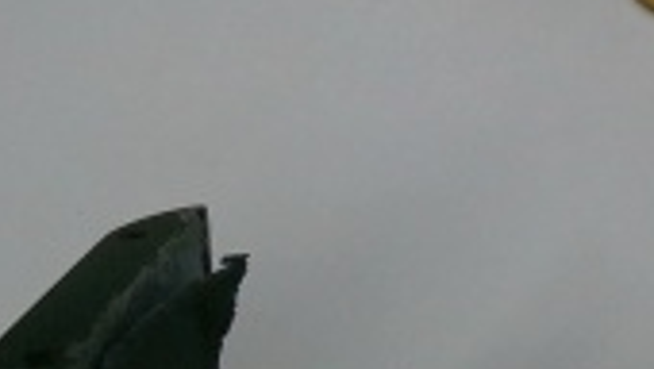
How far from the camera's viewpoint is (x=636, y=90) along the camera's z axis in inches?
9.95

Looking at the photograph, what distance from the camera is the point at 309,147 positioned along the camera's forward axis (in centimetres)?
23.8

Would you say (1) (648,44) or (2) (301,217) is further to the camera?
(1) (648,44)

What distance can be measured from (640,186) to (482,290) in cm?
6.0

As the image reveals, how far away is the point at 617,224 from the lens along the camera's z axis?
8.74 inches

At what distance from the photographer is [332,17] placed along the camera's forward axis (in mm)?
271

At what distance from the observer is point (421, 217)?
0.224 metres

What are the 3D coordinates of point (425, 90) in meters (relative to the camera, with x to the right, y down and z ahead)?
(0.030, -0.028, 0.252)

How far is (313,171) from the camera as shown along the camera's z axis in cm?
23.3

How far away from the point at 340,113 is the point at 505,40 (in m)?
0.062

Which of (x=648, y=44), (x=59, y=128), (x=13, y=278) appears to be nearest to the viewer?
(x=13, y=278)

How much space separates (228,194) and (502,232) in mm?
74

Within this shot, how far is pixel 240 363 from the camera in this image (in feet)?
0.651

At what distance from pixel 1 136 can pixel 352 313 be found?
110mm

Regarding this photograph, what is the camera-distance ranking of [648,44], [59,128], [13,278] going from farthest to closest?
[648,44] > [59,128] > [13,278]

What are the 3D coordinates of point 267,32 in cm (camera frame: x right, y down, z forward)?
(-1.8, -4.7, 26.7)

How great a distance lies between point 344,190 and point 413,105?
1.47 inches

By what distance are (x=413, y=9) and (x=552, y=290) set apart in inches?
4.31

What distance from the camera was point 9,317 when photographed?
207 mm

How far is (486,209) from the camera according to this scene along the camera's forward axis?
225 mm

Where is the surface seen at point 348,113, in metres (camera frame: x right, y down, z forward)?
(0.007, -0.021, 0.246)

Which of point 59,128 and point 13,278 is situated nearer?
point 13,278

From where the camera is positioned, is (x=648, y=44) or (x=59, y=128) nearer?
(x=59, y=128)
